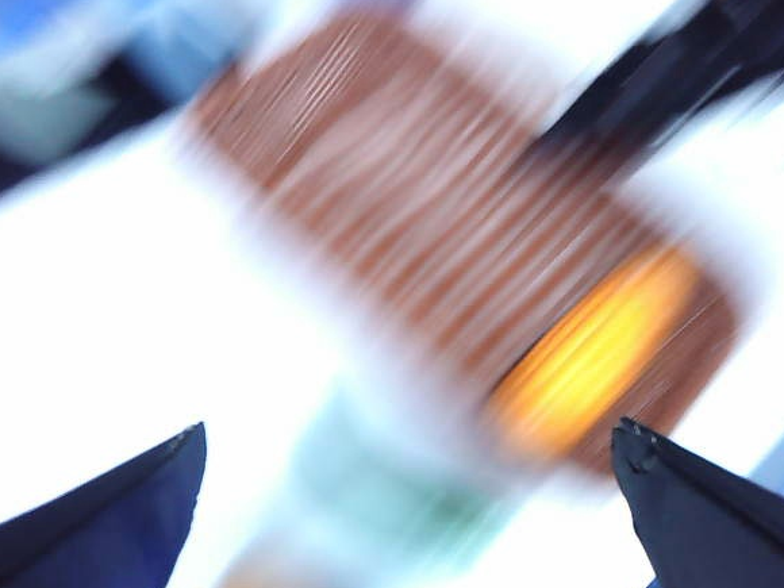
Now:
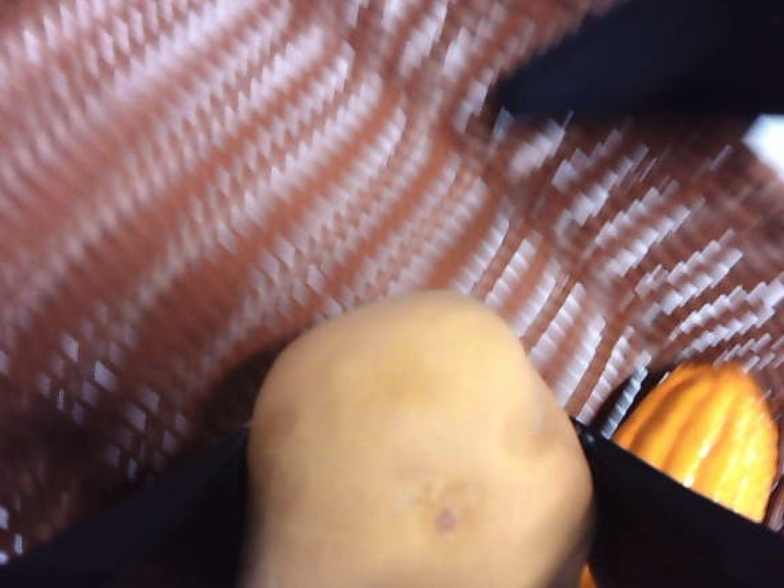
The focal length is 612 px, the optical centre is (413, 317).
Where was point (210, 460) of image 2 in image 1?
on the gripper
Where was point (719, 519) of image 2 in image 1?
on the gripper
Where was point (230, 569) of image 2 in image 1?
on the gripper
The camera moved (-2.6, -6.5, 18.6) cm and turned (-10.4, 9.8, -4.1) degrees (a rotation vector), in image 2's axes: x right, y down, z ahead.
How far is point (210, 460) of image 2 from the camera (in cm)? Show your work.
Match in image 1: it moves with the camera, so can't triangulate
Depth ≈ 11.0 cm
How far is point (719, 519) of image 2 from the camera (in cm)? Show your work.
Match in image 1: it moves with the camera, so can't triangulate
Depth ≈ 8.8 cm
